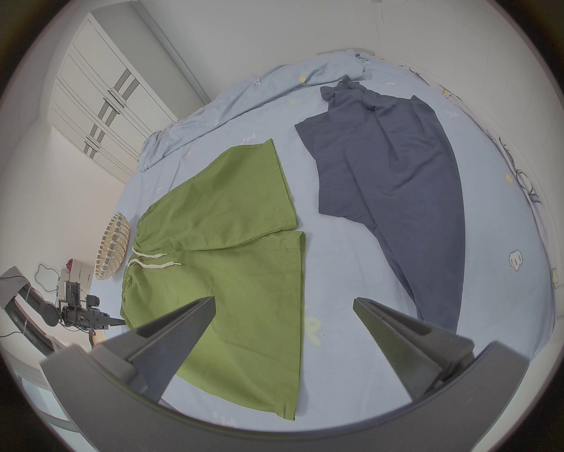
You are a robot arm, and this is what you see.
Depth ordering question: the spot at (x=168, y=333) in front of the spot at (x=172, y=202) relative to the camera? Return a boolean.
true
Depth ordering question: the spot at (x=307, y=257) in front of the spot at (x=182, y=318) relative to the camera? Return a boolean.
false
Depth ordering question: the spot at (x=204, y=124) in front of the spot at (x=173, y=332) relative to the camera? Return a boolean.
false
